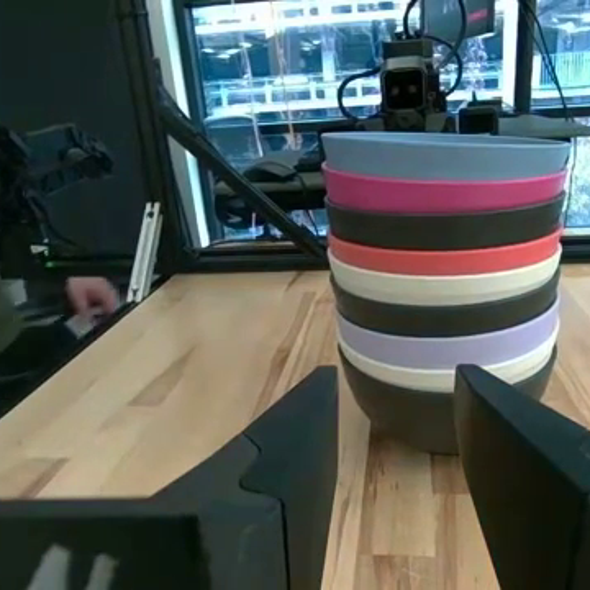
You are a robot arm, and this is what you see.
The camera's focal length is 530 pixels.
To grab the black bowl at (410, 415), do I steer left or right? -> Right
in my own camera frame should I move up or down so I'm pointing straight at the black bowl at (410, 415) -> Down
Along the approach axis, how far is the black bowl at (410, 415) ahead of the jaws? -> 18.8 cm
